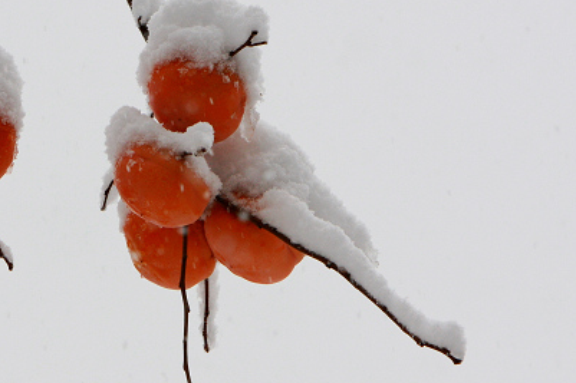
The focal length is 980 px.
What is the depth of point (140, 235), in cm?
70.7
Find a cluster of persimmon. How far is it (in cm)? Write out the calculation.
Pixel: (191, 182)
Edge pixels: (174, 56), (206, 277)
Size in the image = sqrt((206 - 174)^2 + (277 - 56)^2) = 223 px
Real size: about 14.6 cm
Distance = focal length * real size / size in the image = 980 * 14.6 / 223 = 64.2 cm
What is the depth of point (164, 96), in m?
0.656
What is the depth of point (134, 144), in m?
0.642
